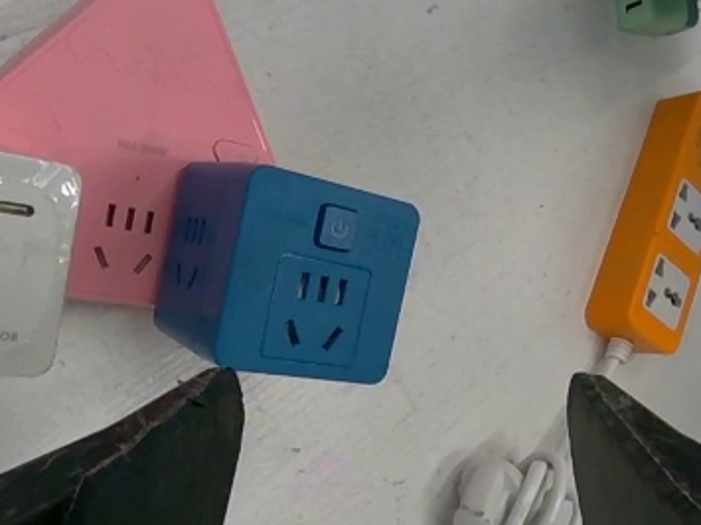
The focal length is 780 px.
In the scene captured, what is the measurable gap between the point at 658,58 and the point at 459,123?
0.171 m

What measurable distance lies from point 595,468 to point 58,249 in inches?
5.68

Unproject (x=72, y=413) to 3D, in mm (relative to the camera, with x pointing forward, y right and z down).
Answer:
(287, -99, 55)

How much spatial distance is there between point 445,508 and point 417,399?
2.24 inches

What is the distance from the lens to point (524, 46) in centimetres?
41.1

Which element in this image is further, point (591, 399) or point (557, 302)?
point (557, 302)

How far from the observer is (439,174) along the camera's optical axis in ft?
1.239

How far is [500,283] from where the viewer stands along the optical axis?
1.296 feet

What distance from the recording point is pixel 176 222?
0.263 m

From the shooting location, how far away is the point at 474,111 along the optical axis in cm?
39.1

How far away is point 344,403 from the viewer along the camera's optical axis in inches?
13.55

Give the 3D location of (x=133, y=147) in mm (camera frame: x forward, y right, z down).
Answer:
(262, -70, -37)

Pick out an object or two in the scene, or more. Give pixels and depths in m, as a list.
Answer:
- pink triangular socket block (139,79): 0.261 m
- blue cube socket (297,281): 0.228 m
- white charger (0,257): 0.198 m

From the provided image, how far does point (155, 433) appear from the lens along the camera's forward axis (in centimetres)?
11.1

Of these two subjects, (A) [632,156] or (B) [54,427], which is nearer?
(B) [54,427]

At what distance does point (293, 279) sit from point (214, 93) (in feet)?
0.274

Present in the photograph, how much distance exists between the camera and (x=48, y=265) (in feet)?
0.663

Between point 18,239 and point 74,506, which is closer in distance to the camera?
point 74,506
